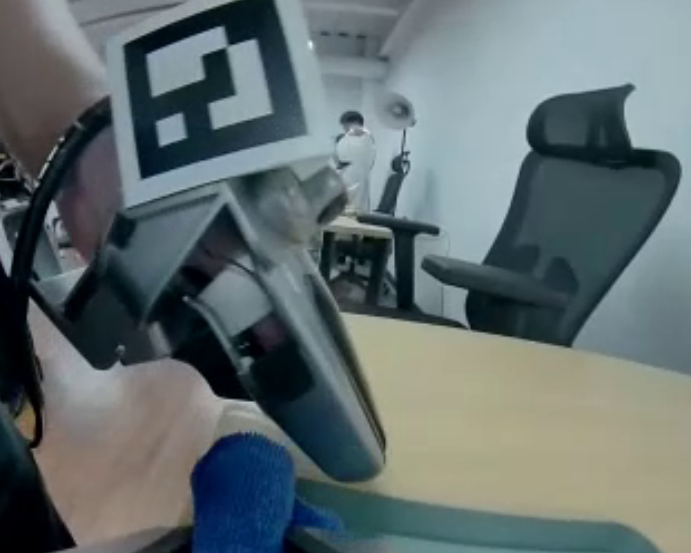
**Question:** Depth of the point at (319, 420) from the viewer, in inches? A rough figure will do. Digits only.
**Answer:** 5

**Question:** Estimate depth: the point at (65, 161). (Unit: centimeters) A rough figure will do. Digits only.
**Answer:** 10

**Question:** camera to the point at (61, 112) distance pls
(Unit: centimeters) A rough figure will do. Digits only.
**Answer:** 11

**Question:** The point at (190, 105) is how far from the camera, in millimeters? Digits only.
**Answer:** 88

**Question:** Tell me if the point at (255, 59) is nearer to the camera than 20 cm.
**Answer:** yes

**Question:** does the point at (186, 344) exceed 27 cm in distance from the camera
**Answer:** no

